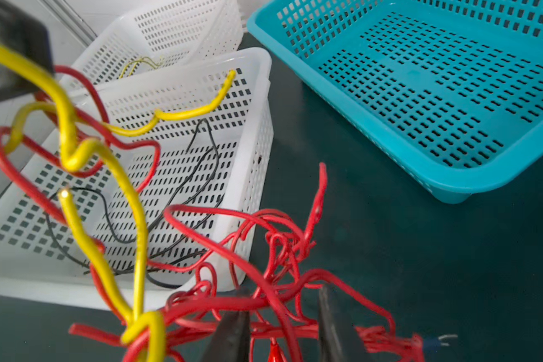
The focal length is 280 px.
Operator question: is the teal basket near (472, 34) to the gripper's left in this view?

no

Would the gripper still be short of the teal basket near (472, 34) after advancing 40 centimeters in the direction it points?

no

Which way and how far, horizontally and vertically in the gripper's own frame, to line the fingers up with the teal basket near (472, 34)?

right by 25.0 centimeters; up by 4.0 centimeters

